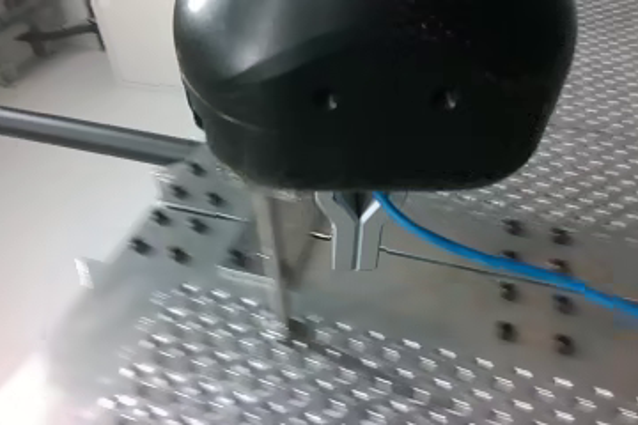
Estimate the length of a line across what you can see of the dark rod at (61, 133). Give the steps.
Real span ≈ 2.8 cm
Edge pixels: (59, 144), (65, 117)
Apparent span = sqrt((65 - 59)^2 + (144 - 117)^2) = 28 px
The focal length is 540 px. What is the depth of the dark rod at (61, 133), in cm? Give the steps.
Distance = focal length * real span / apparent span = 540 * 2.8 / 28 = 54.0 cm
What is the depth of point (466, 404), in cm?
27.8
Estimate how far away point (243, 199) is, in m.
0.405
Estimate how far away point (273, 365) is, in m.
0.299
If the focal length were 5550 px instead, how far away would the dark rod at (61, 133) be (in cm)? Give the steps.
Distance = focal length * real span / apparent span = 5550 * 2.8 / 28 = 555.0 cm
